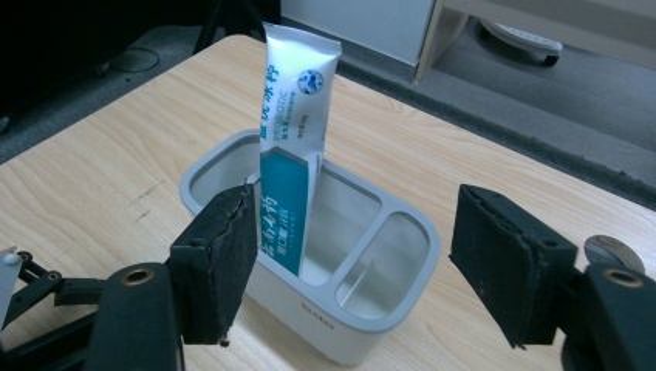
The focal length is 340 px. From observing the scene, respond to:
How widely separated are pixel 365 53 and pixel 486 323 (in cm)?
143.3

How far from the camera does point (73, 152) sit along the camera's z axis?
0.362 m

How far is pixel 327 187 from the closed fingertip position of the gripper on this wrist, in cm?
11.4

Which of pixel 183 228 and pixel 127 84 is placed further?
pixel 127 84

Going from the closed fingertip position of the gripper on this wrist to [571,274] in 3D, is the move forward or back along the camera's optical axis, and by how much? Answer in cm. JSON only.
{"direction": "back", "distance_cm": 4.6}

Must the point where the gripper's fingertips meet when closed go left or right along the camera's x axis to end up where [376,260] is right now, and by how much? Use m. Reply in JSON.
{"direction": "right", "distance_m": 0.025}

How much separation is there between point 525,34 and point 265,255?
6.008 ft

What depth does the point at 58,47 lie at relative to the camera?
4.064 feet

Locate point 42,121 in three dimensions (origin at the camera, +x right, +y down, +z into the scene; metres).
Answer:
(-1.085, -0.244, 1.271)

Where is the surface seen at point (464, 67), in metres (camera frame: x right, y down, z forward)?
(0.644, -0.553, 1.567)

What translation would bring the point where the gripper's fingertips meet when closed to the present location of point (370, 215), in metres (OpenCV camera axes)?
(0.018, 0.013, 0.101)

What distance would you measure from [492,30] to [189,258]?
75.53 inches

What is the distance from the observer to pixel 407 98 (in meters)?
1.413

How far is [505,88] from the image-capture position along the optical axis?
147.9cm

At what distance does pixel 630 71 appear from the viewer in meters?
1.608

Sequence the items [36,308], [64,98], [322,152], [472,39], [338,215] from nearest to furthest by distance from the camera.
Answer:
[322,152], [338,215], [36,308], [64,98], [472,39]

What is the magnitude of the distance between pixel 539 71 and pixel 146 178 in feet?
5.867

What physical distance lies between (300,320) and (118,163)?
274 millimetres

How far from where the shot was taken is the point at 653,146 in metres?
1.292

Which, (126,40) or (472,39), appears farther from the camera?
(472,39)

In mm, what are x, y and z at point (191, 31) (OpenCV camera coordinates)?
(-694, -783, 1701)

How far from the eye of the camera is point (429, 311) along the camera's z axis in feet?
0.889

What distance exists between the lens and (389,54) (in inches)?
57.67

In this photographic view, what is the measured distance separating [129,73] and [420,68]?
1.269 meters

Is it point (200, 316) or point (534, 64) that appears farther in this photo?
point (534, 64)

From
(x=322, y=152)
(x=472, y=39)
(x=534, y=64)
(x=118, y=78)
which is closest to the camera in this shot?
(x=322, y=152)

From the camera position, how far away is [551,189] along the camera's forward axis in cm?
35.7
